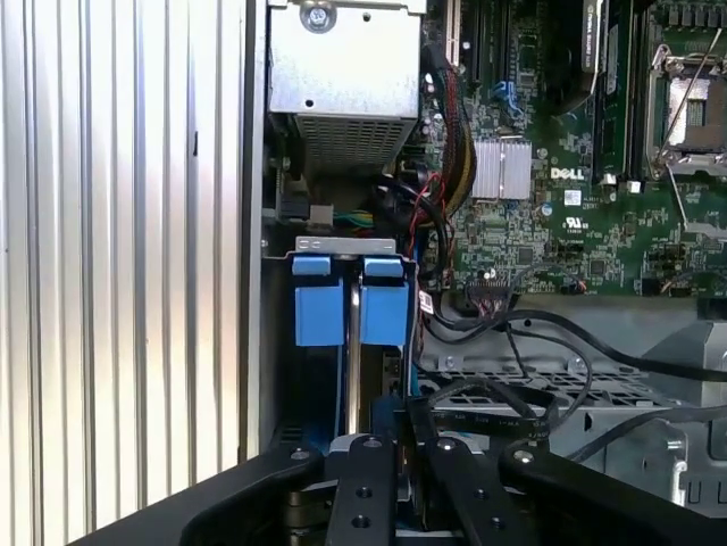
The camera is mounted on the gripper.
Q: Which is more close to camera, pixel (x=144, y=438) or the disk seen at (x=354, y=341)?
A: The disk seen at (x=354, y=341).
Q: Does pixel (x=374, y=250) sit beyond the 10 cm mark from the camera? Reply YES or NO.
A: YES.
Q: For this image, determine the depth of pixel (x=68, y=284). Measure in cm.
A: 34 cm.
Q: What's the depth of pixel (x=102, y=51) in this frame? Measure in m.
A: 0.34 m.
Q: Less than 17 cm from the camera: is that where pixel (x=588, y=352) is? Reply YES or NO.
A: NO.
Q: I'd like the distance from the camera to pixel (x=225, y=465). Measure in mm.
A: 351 mm.
